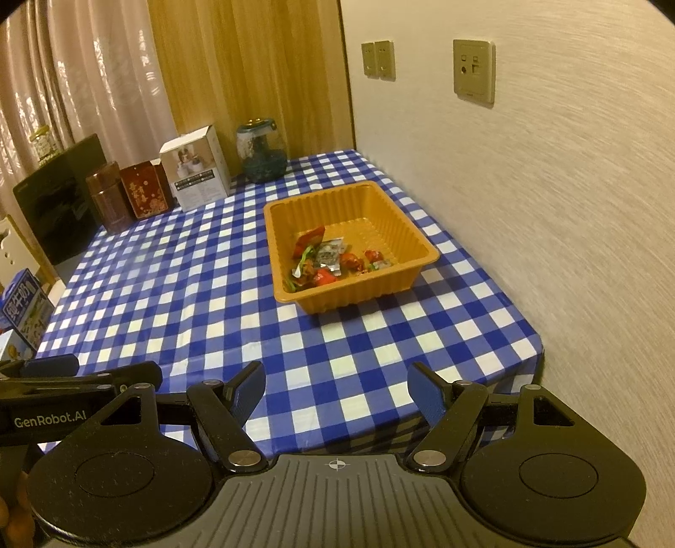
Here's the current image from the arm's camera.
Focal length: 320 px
**Would turning the camera right reduce the error in centring the white cardboard product box located at (193, 160)?**
no

**A puck slides from the white cardboard product box located at (193, 160) horizontally toward the right border of the image. Will it go over the image's central vertical line?**
yes

